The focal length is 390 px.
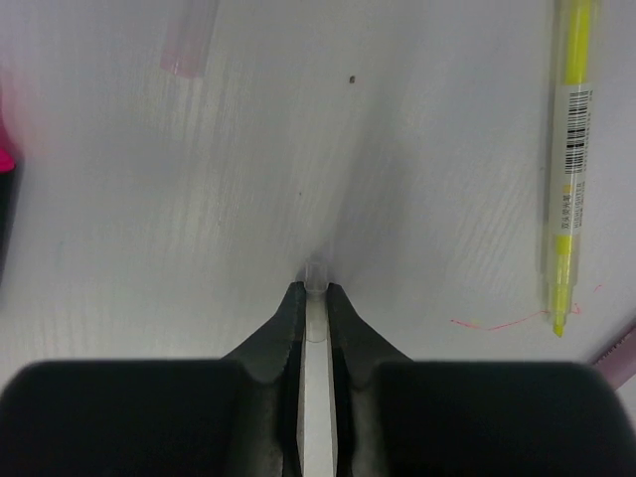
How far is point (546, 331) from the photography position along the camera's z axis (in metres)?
0.156

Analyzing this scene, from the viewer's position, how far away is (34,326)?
0.161m

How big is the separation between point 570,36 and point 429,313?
0.102m

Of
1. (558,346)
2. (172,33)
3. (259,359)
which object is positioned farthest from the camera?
(558,346)

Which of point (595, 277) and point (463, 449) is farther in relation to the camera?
point (595, 277)

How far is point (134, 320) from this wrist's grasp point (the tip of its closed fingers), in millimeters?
77

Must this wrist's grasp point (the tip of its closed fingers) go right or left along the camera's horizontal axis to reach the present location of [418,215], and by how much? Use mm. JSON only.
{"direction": "right", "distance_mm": 36}

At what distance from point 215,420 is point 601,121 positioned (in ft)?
0.469

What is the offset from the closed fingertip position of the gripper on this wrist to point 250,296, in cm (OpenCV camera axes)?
(-2.6, 0.2, 0.3)

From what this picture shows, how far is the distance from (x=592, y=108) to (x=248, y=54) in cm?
10.6

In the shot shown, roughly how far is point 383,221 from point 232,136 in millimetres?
59

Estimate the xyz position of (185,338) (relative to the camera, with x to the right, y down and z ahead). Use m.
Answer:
(-0.057, 0.040, 0.161)

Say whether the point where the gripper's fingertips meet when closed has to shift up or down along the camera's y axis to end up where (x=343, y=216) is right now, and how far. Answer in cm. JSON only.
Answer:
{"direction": "up", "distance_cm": 2.9}

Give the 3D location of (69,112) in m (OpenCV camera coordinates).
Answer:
(-0.083, -0.042, 0.126)

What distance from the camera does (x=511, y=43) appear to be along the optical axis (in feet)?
0.377

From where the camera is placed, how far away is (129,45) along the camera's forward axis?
0.118 metres

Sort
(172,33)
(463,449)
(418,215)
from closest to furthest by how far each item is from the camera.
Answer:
(463,449), (172,33), (418,215)

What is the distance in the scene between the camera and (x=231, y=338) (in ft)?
0.527

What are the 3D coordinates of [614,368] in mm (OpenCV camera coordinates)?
(118, 51, 156)

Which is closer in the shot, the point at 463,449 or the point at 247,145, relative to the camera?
the point at 463,449

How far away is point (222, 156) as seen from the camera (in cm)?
13.1

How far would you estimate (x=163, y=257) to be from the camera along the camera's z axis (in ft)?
0.481

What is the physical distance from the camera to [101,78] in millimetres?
121

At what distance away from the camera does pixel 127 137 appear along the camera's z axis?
0.422 feet

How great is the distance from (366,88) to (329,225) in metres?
0.047

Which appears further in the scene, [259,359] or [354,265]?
[354,265]

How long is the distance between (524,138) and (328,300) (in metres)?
0.085
